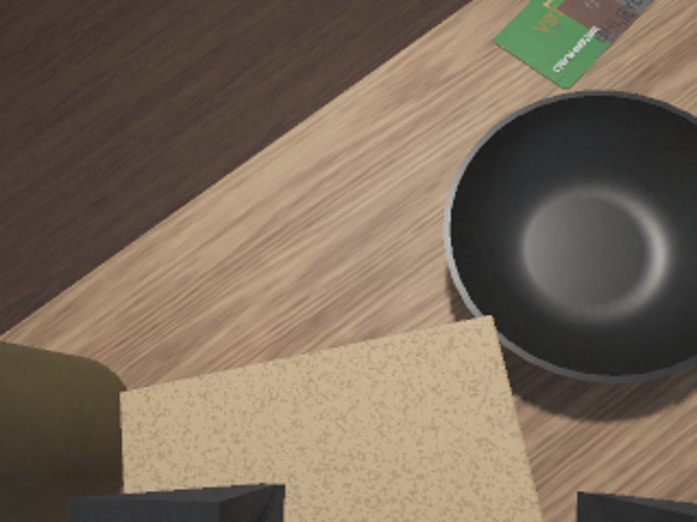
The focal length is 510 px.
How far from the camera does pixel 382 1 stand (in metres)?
1.150

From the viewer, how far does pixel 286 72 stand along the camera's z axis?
1140 mm

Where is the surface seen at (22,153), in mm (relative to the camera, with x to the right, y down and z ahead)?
(-713, -233, 1211)

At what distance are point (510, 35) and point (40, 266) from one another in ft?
3.596

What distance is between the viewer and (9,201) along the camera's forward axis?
117.7 centimetres

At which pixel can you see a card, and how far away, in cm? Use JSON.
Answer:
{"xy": [578, 16], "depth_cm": 29.2}

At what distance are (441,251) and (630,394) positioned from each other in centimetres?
11.4

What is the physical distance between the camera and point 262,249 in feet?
0.940

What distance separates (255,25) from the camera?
3.929 feet

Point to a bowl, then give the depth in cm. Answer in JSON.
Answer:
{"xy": [608, 235], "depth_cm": 24.6}

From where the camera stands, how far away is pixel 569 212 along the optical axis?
25.4 cm

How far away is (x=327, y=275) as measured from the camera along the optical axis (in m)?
0.274

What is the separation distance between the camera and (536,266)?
24.8cm

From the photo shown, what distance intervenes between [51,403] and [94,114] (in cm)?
114.4

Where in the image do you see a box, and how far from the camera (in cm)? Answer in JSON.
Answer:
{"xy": [364, 466], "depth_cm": 16.1}

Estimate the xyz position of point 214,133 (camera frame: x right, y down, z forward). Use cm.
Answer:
(-27.7, -26.5, 112.7)
